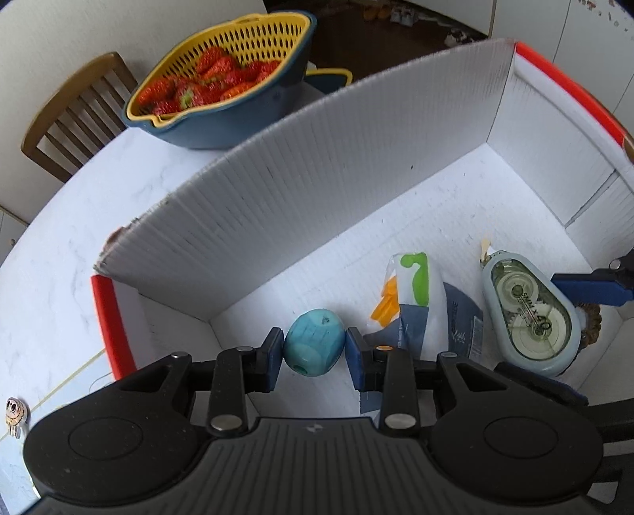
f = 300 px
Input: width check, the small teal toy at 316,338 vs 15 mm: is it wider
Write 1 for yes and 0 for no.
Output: 1
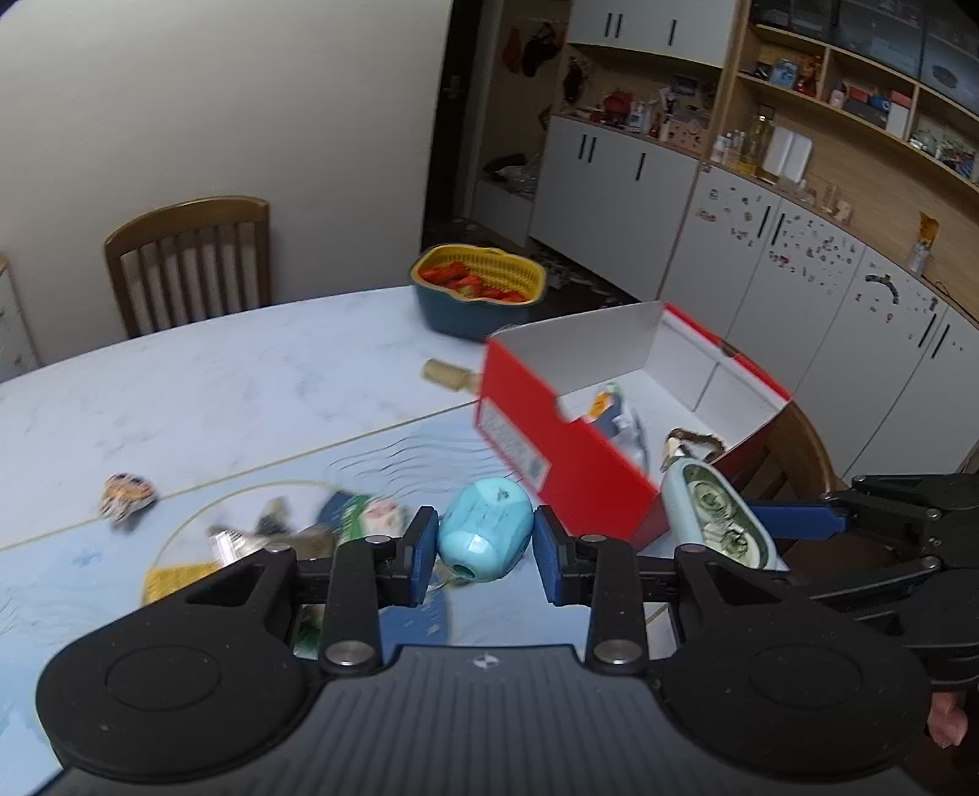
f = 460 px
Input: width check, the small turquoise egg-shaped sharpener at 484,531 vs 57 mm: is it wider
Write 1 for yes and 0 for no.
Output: 0
